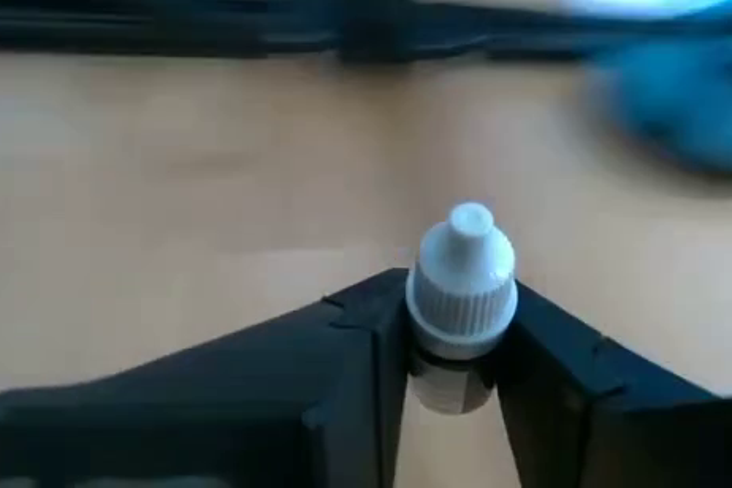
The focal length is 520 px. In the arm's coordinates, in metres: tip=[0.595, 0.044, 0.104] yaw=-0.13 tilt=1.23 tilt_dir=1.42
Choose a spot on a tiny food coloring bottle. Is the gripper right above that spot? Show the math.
Tiny food coloring bottle: pixel (461, 281)
Going straight down, the gripper lands at: (417, 476)
Gap right in the image ≈ -0.003 m
Gap up in the image ≈ -0.020 m (as if seen from straight overhead; perspective puts the point's pixel above the landing spot)
Image right, in the arm's axes = (cos(yaw), sin(yaw)) = (cos(-0.13), sin(-0.13)) = (0.992, -0.130)
Image up, in the arm's axes = (-sin(yaw), cos(yaw)) = (0.130, 0.992)
Move = gap right · image right + gap up · image up = -0.003 · (0.992, -0.130) + (-0.020) · (0.130, 0.992) = (-0.006, -0.019) m
Target = tip + move = (0.595, 0.044) + (-0.006, -0.019) = (0.589, 0.025) m
Length of the move = √((-0.006)² + (-0.019)²) = 0.01992 m
Lined up (within 0.02 m)? 0.01992 < 0.02, so yes
